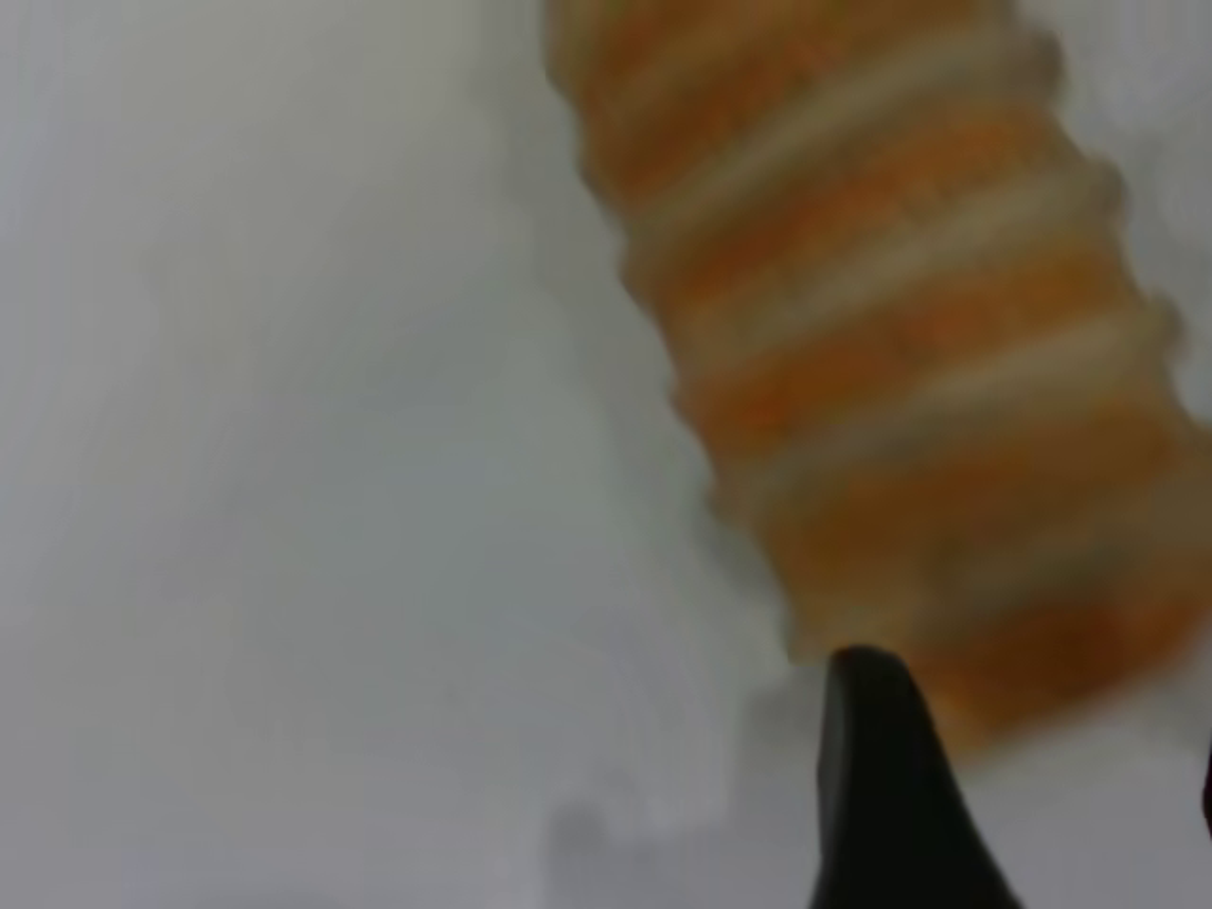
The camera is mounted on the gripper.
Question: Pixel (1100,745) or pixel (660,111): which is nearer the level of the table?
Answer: pixel (1100,745)

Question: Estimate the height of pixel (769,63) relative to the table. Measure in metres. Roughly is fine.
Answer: 0.04

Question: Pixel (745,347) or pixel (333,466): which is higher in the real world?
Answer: pixel (745,347)

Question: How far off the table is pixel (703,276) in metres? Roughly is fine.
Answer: 0.04

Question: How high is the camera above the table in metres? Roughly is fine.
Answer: 0.19

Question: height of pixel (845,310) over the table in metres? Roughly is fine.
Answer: 0.04

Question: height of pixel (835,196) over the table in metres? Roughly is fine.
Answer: 0.04

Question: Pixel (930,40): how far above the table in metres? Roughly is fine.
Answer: 0.04

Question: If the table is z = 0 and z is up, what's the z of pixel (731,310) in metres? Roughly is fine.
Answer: 0.04

